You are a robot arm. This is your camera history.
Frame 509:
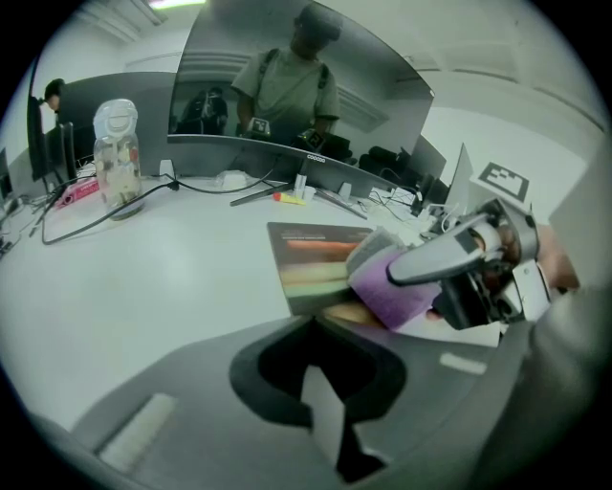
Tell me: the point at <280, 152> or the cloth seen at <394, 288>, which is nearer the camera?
the cloth seen at <394, 288>
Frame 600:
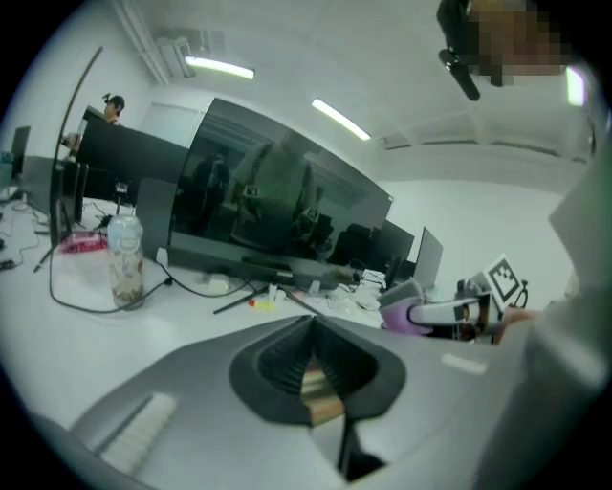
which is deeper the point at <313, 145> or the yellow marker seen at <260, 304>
the yellow marker seen at <260, 304>
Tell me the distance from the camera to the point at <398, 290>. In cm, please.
18.5 centimetres
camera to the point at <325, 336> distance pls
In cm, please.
9.1 centimetres
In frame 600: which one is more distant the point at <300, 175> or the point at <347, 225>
the point at <347, 225>
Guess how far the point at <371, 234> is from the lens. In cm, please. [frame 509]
13.9 centimetres
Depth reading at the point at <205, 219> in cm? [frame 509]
19.5 centimetres
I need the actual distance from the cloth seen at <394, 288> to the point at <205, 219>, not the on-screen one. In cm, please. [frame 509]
26.1 centimetres
